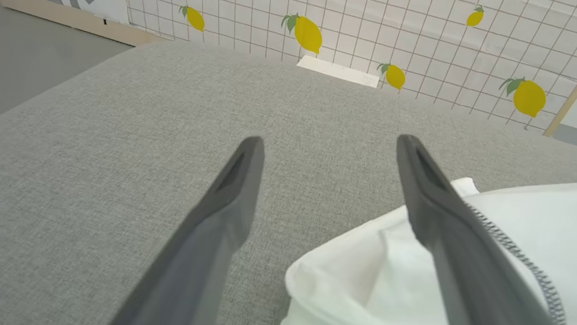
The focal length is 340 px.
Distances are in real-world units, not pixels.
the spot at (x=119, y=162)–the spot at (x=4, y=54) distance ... 1.047 metres
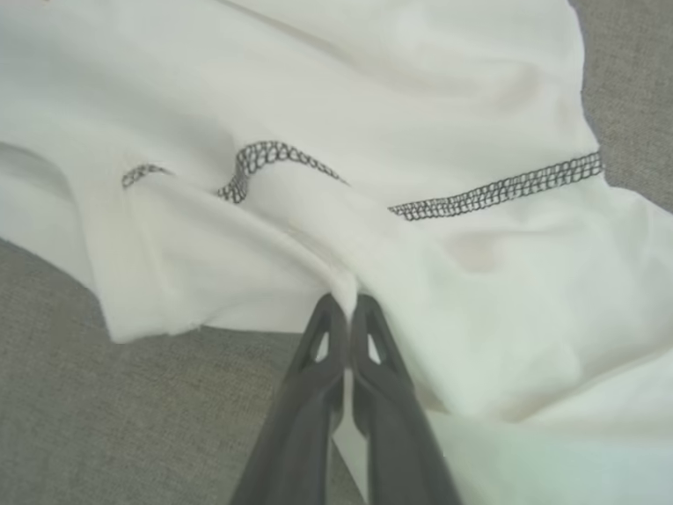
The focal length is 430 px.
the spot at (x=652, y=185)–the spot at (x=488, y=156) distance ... 0.066 metres
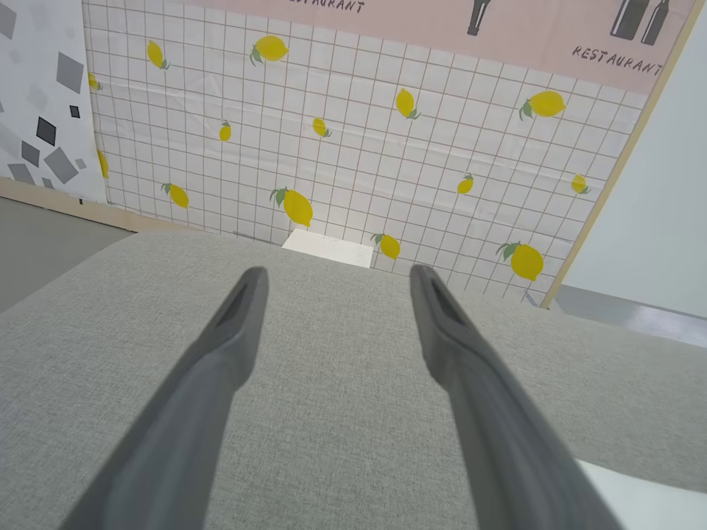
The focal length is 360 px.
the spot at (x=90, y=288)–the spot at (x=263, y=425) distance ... 0.220 metres
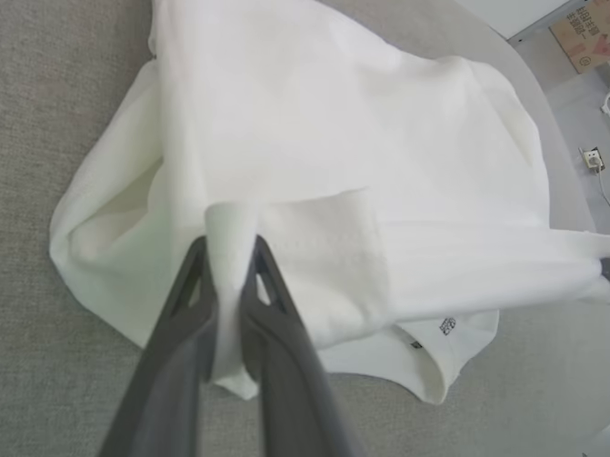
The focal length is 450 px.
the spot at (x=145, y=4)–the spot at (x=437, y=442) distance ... 0.304 metres
